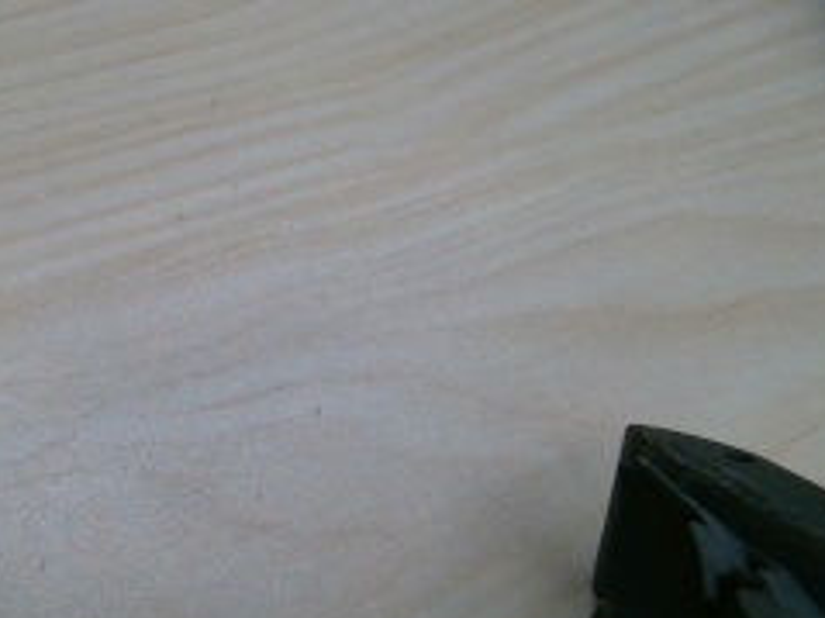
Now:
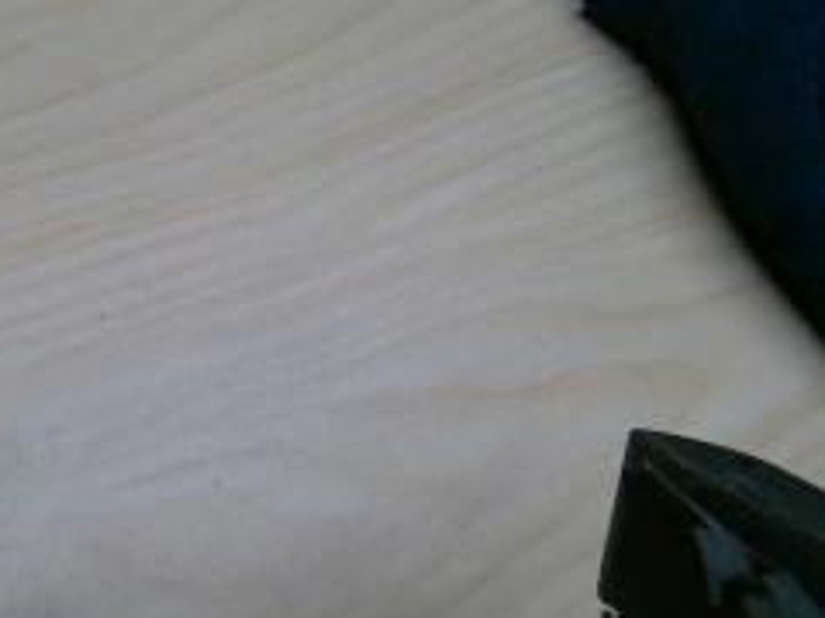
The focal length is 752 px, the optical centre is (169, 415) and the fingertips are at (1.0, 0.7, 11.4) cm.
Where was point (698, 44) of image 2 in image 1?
out of view
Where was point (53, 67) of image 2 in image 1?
out of view
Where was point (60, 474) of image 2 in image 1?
[129, 393]
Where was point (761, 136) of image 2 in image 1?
out of view
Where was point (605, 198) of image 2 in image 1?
[791, 98]
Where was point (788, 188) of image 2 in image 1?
out of view
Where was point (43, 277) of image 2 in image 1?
[112, 172]
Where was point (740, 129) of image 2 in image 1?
out of view
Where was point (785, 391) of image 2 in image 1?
out of view
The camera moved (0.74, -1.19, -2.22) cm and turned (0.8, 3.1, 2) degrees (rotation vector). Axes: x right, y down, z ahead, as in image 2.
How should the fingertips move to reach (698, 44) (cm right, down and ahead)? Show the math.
In image 1: out of view, so can't triangulate
Depth by eye ≈ 16.2 cm
Right of the camera = (x - centre x) * depth / focal length = (698 - 169) * 16.2 / 752 = 11.4 cm
Down from the camera = (y - centre y) * depth / focal length = (44 - 415) * 16.2 / 752 = -8.0 cm
Offset = (right, down, depth) - fingertips = (11.4, -8.0, 16.2) - (1.0, 0.7, 11.4) = (10.4, -8.7, 4.8) cm
If I closed now, would that point be between the fingertips? no
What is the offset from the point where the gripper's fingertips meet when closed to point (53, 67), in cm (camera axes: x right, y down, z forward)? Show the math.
In image 1: out of view, so can't triangulate
Depth by eye ≈ 17.9 cm
Right of the camera = (x - centre x) * depth / focal length = (53 - 169) * 17.9 / 752 = -2.8 cm
Down from the camera = (y - centre y) * depth / focal length = (67 - 415) * 17.9 / 752 = -8.3 cm
Offset = (right, down, depth) - fingertips = (-2.8, -8.3, 17.9) - (1.0, 0.7, 11.4) = (-3.8, -9.0, 6.5) cm
If I closed now, would that point be between the fingertips? no
